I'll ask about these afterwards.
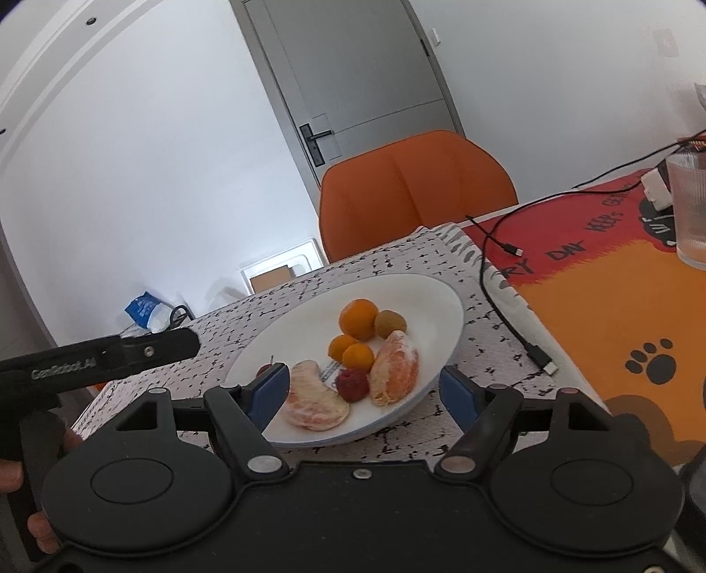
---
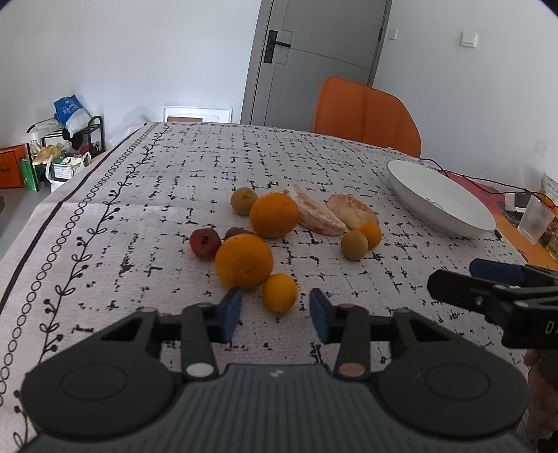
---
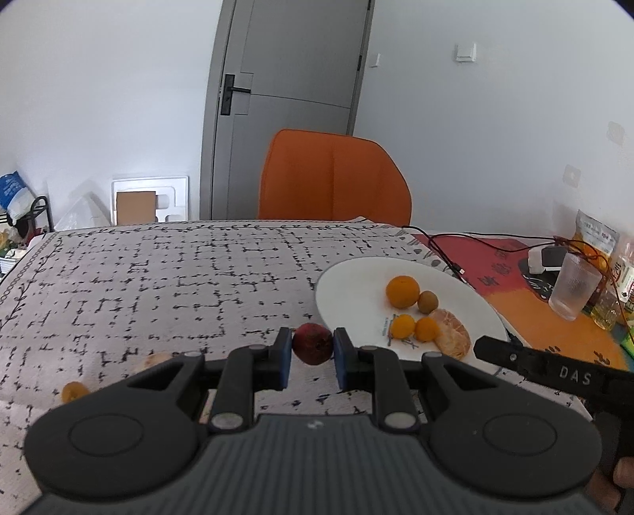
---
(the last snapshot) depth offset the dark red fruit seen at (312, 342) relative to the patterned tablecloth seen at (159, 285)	-16 centimeters
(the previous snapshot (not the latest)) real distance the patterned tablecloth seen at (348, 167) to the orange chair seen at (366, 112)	58 centimeters
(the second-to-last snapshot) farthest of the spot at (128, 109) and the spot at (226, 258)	the spot at (128, 109)
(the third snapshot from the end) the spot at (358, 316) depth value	29 centimeters
